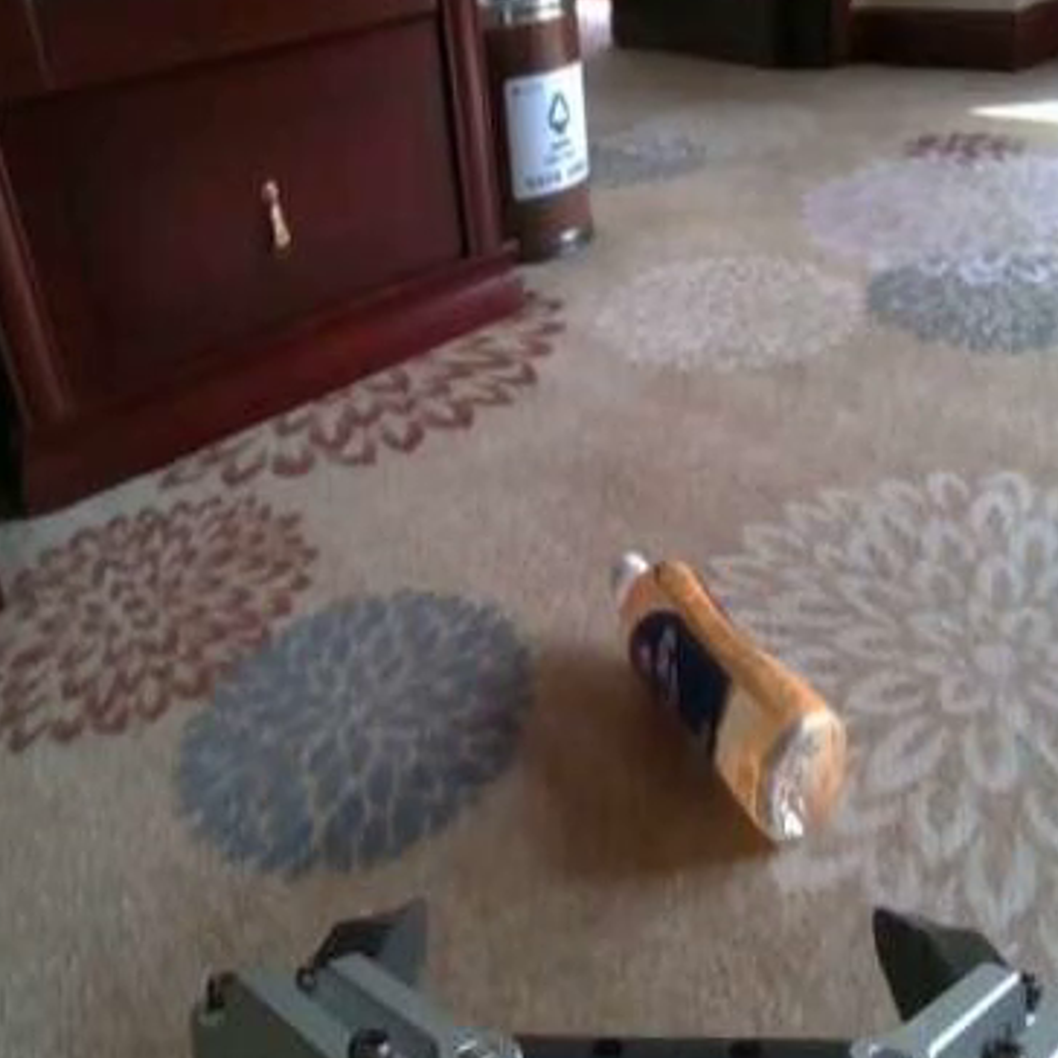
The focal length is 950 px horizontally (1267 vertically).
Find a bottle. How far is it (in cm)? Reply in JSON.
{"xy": [725, 696], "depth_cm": 53.4}
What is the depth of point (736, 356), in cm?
103.7
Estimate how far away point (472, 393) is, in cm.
102.0
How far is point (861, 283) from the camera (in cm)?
116.3
